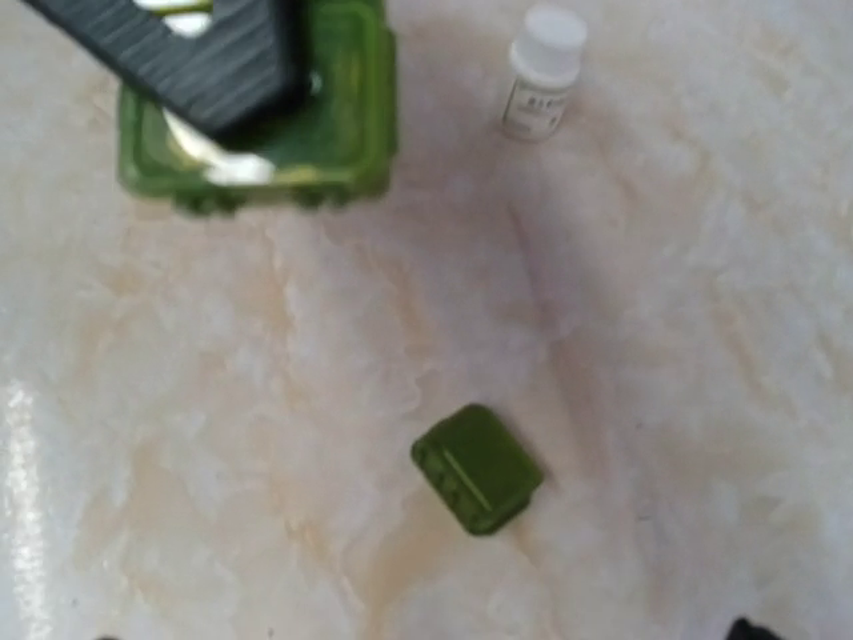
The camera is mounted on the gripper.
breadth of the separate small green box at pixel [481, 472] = 4 centimeters
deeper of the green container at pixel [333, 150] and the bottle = The bottle
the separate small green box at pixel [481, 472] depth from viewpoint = 22 centimeters
